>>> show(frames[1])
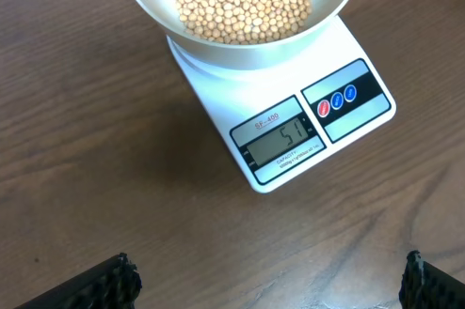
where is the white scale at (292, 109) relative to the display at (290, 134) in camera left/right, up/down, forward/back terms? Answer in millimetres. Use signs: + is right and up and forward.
+2, +23, +2
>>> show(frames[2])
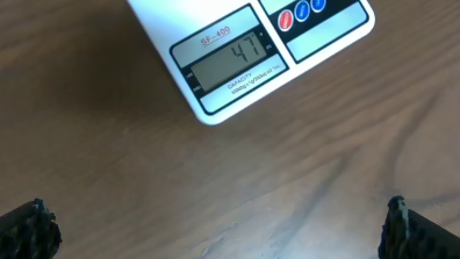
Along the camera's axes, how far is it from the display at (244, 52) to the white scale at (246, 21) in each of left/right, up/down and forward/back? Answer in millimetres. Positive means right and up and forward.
+2, +23, +2
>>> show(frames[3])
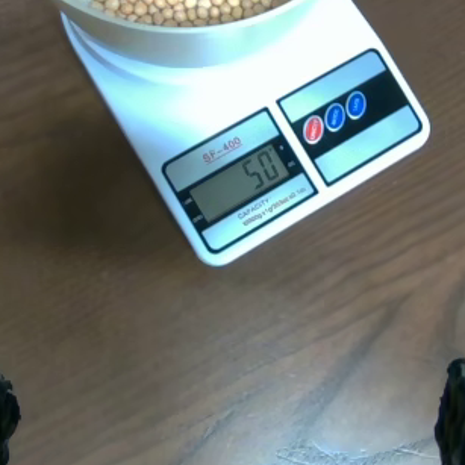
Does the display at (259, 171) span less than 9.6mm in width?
no
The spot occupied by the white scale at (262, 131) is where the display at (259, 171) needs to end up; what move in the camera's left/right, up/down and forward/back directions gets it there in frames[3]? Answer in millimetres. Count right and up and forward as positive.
+2, +23, +2
